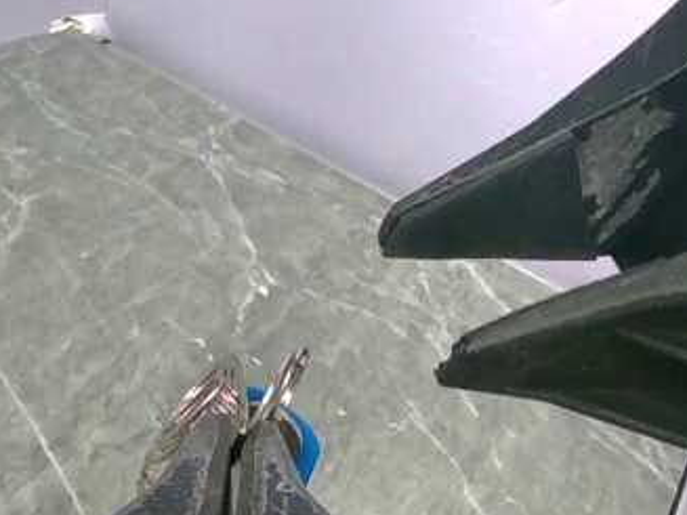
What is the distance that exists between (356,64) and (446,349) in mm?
313

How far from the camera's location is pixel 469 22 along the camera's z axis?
2.384 ft

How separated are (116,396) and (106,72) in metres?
0.422

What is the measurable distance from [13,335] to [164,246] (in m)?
0.146

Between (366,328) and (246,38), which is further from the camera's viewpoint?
(246,38)

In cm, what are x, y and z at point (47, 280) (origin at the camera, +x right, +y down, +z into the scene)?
(-20.6, 1.6, 56.0)

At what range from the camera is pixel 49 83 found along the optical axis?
76.6 centimetres

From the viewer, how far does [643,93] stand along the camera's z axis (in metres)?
0.195

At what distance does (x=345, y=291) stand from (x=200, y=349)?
0.138 m

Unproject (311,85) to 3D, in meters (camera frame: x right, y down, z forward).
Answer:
(-0.032, -0.167, 0.826)

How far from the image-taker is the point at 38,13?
84.2 cm

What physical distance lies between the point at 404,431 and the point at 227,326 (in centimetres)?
14.2

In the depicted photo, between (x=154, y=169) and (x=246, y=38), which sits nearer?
(x=154, y=169)

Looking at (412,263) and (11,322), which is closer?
(11,322)

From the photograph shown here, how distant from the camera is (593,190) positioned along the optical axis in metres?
0.215

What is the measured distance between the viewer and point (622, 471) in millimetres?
564

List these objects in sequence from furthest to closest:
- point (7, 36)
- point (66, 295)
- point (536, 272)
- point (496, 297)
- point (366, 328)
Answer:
point (7, 36)
point (536, 272)
point (496, 297)
point (366, 328)
point (66, 295)

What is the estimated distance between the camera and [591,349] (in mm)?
172

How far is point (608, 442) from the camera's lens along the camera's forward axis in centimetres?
58.4

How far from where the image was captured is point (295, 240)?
0.674 metres

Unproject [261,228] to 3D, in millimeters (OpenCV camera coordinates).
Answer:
(-67, -23, 675)

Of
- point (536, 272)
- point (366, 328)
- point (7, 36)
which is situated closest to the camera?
point (366, 328)

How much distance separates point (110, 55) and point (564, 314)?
0.759 metres
